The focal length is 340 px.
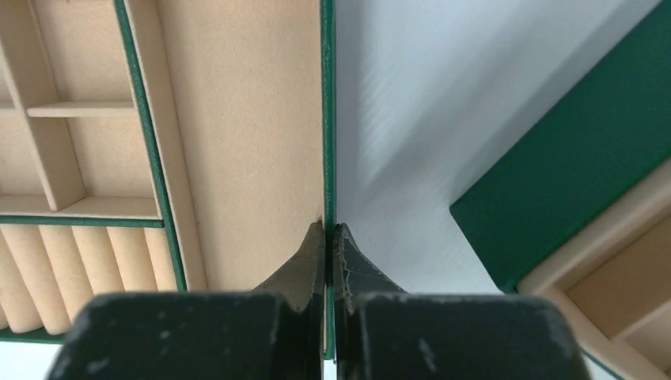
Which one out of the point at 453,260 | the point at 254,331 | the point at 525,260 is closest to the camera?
the point at 254,331

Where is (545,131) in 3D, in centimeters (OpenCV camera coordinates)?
(8.3, -2.4, 13.3)

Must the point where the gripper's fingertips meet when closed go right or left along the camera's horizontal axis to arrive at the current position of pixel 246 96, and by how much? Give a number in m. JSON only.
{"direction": "left", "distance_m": 0.032}

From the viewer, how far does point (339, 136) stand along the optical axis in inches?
5.79

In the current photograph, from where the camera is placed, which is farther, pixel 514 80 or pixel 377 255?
pixel 377 255

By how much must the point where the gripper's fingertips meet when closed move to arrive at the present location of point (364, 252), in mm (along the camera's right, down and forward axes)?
(17, 14, 19)

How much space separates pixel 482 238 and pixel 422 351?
10.9 centimetres

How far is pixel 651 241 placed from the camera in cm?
14.9

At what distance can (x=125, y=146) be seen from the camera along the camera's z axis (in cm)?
14.3

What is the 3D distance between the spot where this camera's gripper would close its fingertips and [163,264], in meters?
0.075

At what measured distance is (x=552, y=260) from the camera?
9.8 cm

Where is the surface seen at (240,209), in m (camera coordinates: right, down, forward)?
(-0.041, 0.008, 0.149)

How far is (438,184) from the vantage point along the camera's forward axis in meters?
0.153

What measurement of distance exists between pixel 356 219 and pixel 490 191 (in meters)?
0.060

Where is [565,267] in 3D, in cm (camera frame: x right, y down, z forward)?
(6.6, 2.1, 9.6)

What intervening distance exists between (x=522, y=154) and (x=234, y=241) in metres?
0.128

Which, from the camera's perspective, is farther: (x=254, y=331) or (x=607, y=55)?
(x=607, y=55)

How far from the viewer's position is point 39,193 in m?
0.154

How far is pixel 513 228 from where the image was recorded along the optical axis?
0.385ft

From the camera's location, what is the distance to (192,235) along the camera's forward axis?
15.0 centimetres

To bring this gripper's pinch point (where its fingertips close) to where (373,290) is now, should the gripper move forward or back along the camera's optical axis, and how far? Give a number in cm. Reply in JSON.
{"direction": "back", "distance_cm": 7.2}

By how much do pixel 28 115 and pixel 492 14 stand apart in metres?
0.180

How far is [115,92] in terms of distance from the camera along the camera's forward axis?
137mm

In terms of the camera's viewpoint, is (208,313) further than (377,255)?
No

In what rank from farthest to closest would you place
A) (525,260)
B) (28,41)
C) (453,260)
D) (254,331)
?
(453,260), (28,41), (525,260), (254,331)

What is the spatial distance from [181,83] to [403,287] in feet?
0.453

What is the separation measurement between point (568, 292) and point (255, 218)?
154 mm
